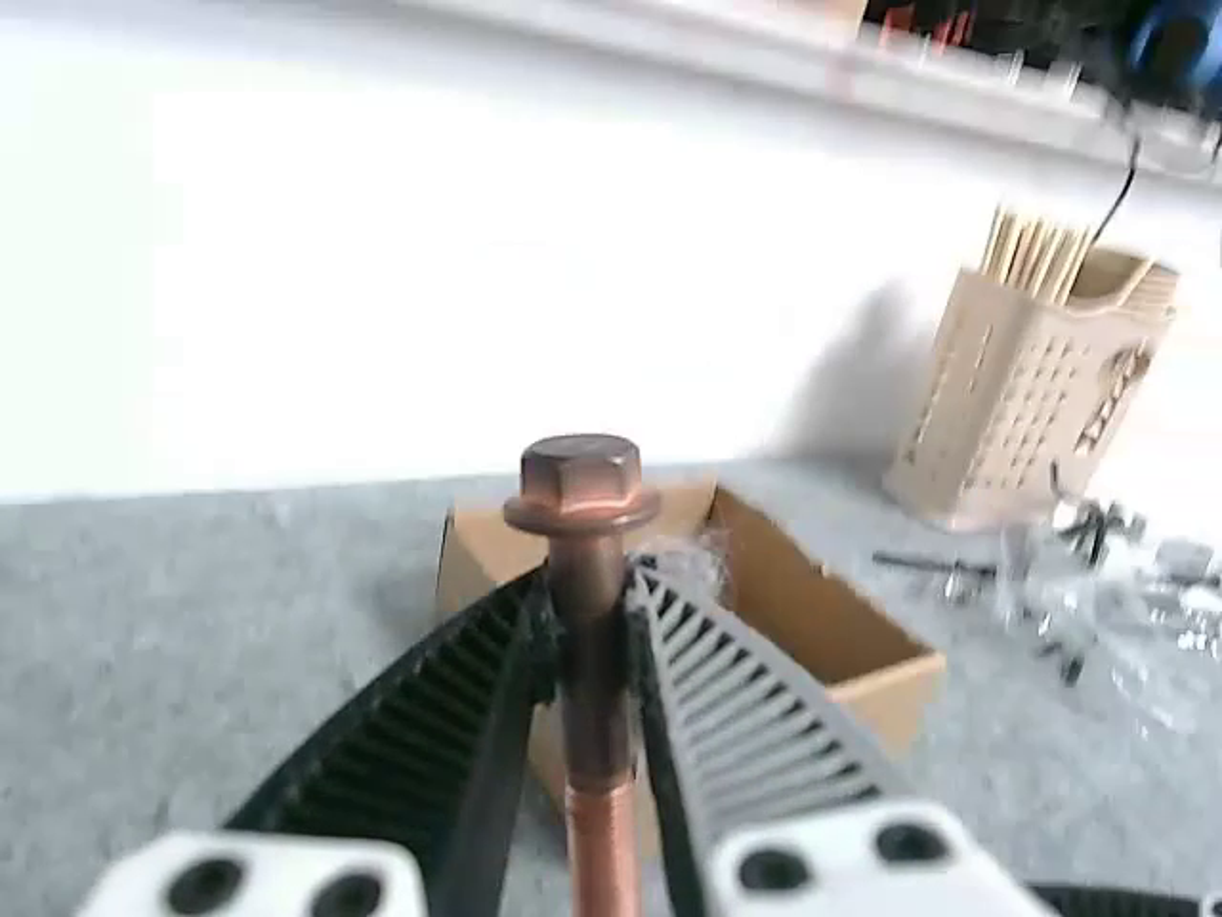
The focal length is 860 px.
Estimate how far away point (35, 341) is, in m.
0.468
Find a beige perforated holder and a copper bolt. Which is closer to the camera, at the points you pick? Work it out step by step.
Beige perforated holder: at (1033, 381), depth ~ 66.3 cm
Copper bolt: at (583, 497), depth ~ 11.9 cm
Compare the depths: 11.9 < 66.3
Answer: copper bolt
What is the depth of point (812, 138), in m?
0.633
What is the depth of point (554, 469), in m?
0.118
